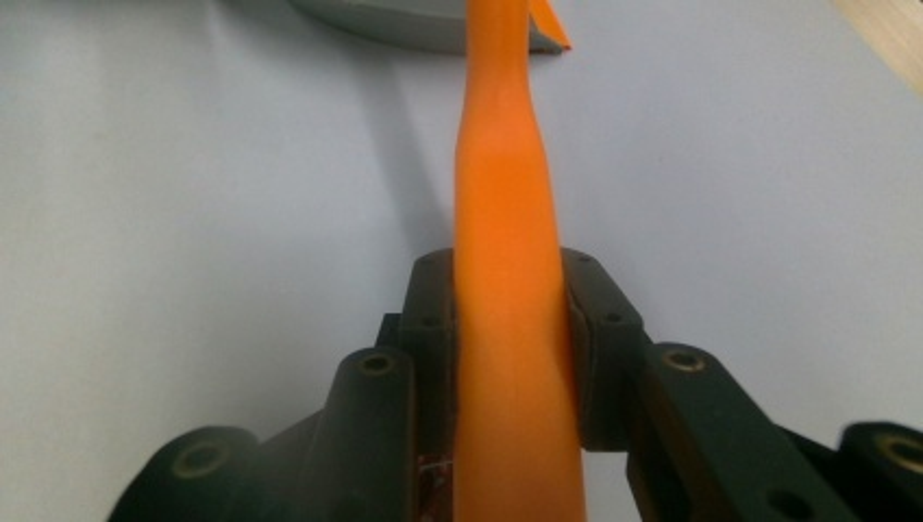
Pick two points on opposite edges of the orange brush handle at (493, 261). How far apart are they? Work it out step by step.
Physical span: about 2.0 cm
Edge pixels: (456, 261), (560, 261)
Apparent span = 560 - 456 = 104 px
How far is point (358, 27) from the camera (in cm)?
20.7
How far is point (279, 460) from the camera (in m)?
0.062
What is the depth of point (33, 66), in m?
0.193
